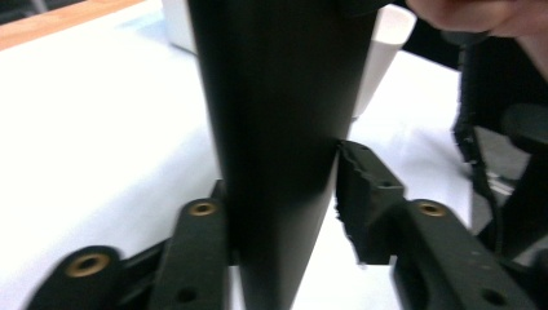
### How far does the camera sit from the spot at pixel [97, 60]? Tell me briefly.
The spot at pixel [97, 60] sits about 32.1 centimeters away.

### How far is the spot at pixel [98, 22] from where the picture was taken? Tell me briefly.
37.7 centimeters.

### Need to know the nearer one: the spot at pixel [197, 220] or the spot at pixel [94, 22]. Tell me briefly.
Looks like the spot at pixel [197, 220].

